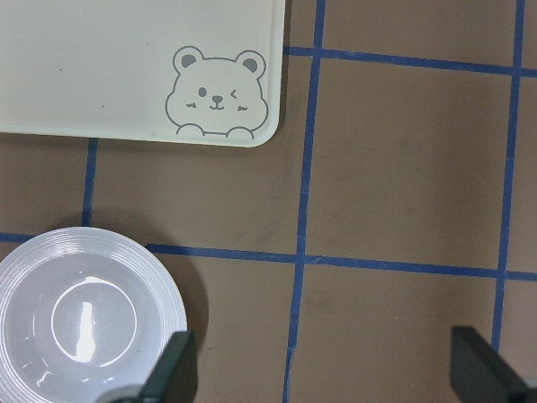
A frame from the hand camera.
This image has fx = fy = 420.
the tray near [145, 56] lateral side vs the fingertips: left
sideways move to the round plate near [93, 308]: left by 23 centimetres
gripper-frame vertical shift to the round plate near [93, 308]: down by 11 centimetres
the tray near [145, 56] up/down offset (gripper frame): up by 17 centimetres
